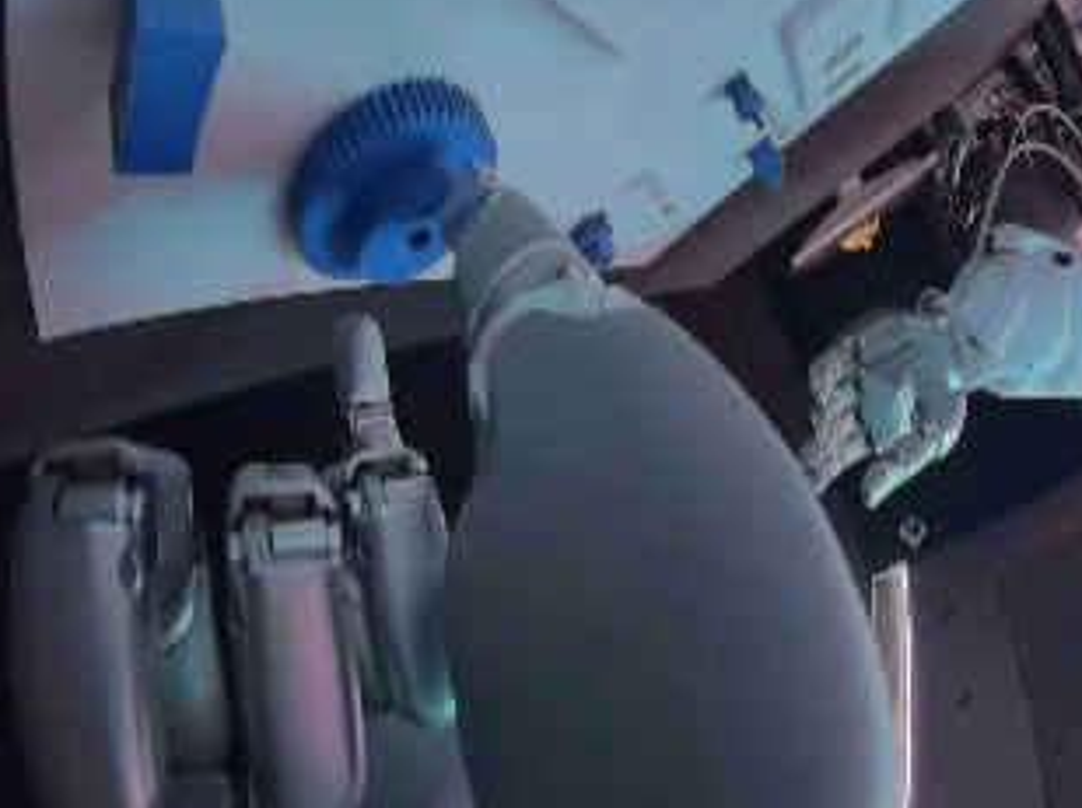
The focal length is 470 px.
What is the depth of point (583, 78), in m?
0.131
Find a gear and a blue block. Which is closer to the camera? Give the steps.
Gear: at (393, 176), depth ~ 11.0 cm
Blue block: at (166, 47), depth ~ 4.2 cm
Depths: 4.2 < 11.0
Closer: blue block
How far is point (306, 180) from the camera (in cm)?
10.6
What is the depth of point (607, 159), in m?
0.184
